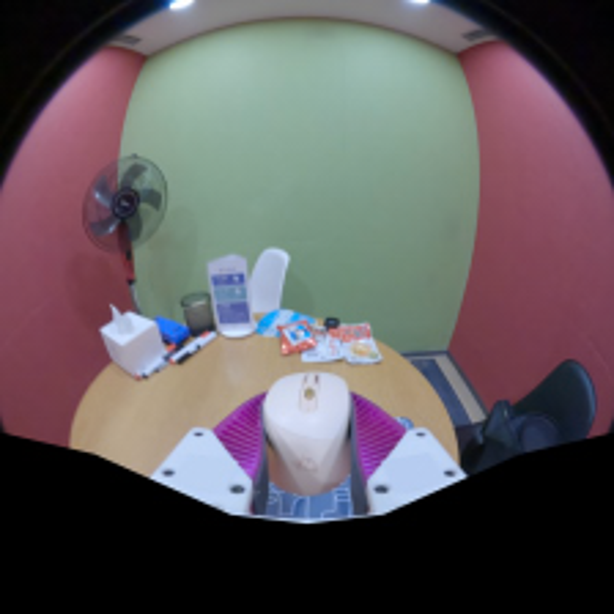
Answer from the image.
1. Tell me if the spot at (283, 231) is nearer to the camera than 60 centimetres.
no
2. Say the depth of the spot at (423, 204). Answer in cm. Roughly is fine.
It's about 120 centimetres away.
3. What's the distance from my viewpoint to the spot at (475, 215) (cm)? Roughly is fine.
Approximately 121 centimetres.
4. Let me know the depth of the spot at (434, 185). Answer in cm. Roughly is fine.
114 centimetres or so.
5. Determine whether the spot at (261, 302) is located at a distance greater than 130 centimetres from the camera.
no
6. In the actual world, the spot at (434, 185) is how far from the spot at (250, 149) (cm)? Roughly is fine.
Straight line: 106 centimetres.
